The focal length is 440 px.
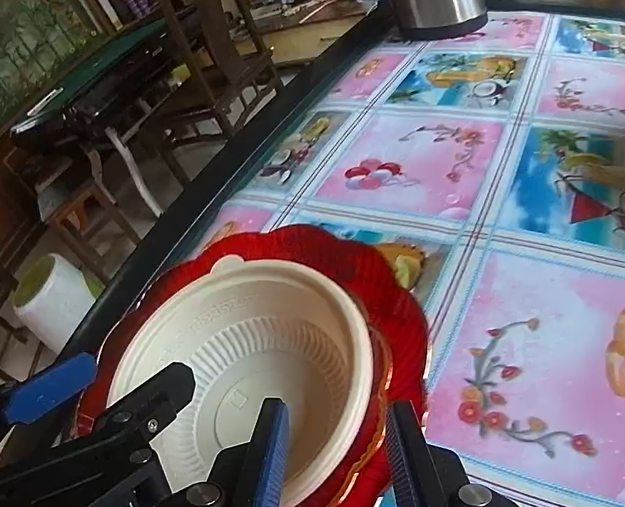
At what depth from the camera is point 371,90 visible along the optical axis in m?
0.448

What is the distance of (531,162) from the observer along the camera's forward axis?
29.6 cm

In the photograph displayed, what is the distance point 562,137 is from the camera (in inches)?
11.87

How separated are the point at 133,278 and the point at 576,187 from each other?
0.368 metres

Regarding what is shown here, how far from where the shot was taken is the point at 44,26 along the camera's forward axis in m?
2.391

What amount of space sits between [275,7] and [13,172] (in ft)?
6.506

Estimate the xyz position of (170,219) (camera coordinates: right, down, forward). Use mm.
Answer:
(-139, -35, 419)

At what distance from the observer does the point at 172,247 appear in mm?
383

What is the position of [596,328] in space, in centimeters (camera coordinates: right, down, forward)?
(15.0, 3.6, 19.6)

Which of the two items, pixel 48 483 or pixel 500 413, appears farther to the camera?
pixel 500 413

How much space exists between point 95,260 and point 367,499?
5.925ft

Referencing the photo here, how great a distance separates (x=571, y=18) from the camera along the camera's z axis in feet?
1.485

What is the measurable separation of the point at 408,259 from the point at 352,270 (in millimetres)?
64

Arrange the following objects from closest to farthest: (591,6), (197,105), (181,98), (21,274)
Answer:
1. (591,6)
2. (197,105)
3. (181,98)
4. (21,274)

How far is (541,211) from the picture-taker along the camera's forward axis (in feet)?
0.859

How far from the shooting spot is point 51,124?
1459 millimetres

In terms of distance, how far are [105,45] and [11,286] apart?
6.137 ft

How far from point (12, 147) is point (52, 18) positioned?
1004mm

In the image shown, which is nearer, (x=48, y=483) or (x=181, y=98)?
(x=48, y=483)

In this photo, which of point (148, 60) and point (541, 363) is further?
point (148, 60)

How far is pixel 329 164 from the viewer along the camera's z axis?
0.376m

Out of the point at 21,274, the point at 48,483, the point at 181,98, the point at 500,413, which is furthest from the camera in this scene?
the point at 21,274

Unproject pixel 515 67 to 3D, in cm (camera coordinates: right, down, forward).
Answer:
(20.7, -20.2, 39.8)
